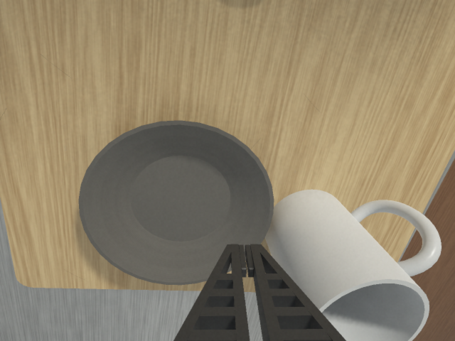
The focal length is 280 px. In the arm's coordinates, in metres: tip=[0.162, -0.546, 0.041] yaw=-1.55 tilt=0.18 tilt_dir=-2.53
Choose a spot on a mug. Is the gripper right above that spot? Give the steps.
Mug: pixel (352, 263)
Going straight down, the gripper lands at: (222, 162)
Offset right in the image ≈ 0.069 m
Offset up in the image ≈ -0.033 m
Image right, in the arm's axes = (cos(yaw), sin(yaw)) = (cos(-1.55), sin(-1.55)) = (0.021, -1.000)
Image up, in the arm's axes = (-sin(yaw), cos(yaw)) = (1.000, 0.021)
Move = offset right × image right + offset up × image up = 0.069 × (0.021, -1.000) + (-0.033) × (1.000, 0.021) = (-0.032, -0.070) m
New position = tip + move = (0.162, -0.546) + (-0.032, -0.070) = (0.130, -0.616) m
Length of the move = √((-0.032)² + (-0.070)²) = 0.077 m
Lined up (within 0.02 m)? 0.077 ≥ 0.02, so no
